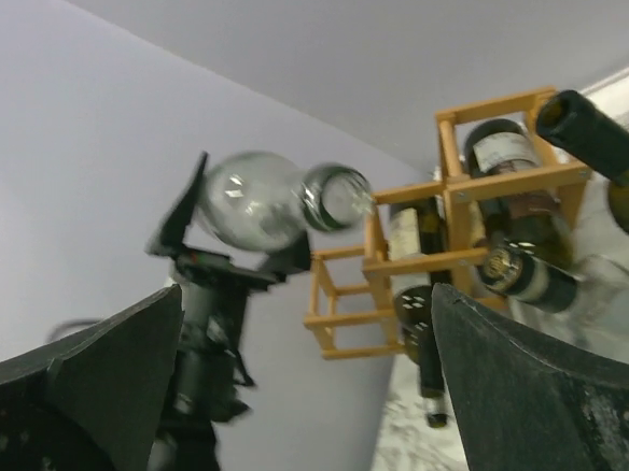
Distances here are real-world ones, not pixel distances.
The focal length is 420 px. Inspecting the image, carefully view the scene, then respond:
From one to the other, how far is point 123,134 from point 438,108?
1.775 feet

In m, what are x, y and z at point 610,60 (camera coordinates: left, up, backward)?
(-0.400, 0.237, -0.559)

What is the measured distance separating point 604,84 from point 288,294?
58.5cm

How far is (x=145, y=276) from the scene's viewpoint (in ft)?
2.217

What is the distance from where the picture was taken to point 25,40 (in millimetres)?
669

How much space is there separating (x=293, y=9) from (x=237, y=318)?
486mm

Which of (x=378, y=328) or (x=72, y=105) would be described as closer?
(x=72, y=105)

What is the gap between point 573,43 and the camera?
55.2 cm

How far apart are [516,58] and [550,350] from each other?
634 millimetres

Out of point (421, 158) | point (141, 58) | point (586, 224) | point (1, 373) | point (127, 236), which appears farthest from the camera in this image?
point (421, 158)

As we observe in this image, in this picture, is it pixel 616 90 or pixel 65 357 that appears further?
pixel 616 90

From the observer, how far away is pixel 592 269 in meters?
0.270

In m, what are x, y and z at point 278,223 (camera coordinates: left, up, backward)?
(0.026, 0.009, -0.302)

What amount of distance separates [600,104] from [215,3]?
57.9cm

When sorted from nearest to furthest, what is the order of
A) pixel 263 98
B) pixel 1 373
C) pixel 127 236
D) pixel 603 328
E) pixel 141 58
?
pixel 1 373
pixel 603 328
pixel 127 236
pixel 141 58
pixel 263 98

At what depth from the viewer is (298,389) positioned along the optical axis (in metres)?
0.741

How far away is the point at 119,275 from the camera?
65.7cm

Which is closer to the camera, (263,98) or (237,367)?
(237,367)

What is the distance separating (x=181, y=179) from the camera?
72.5cm

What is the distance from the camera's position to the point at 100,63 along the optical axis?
71.1cm

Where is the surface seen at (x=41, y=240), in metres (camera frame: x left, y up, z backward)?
(0.400, -0.007, -0.620)

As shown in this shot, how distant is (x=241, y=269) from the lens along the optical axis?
350mm

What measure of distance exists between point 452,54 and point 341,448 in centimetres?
68.5
